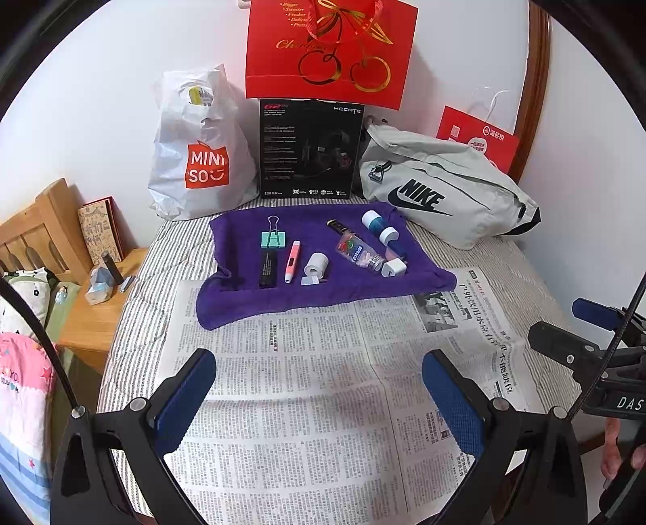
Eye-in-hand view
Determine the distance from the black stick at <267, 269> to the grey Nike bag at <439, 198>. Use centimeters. 36.1
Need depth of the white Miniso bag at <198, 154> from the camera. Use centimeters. 36.8
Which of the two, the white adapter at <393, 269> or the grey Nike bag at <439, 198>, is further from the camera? grey Nike bag
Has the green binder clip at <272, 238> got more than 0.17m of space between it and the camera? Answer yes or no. yes
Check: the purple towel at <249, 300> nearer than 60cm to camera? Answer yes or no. yes
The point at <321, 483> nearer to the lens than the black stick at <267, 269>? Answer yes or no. yes
